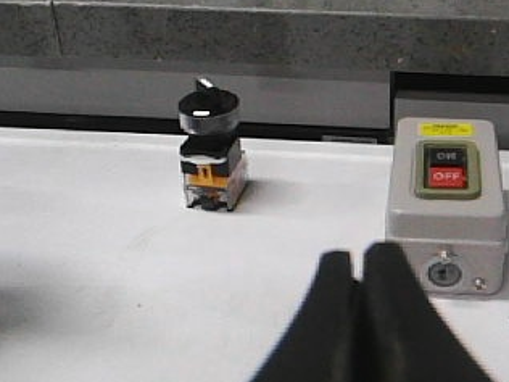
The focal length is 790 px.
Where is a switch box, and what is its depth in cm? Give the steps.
Position in the image: (446, 221)
Edge pixels: (388, 204), (504, 209)
Span in pixels = √((504 − 388)² + (209 − 204)²) = 116 px
True span ≈ 5.6 cm
Distance from the camera = focal length × true span ÷ span in pixels = 790 × 5.6 ÷ 116 = 38.1 cm
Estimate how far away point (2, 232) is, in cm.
45.4
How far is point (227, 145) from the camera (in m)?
0.458
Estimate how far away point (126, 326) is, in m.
0.383
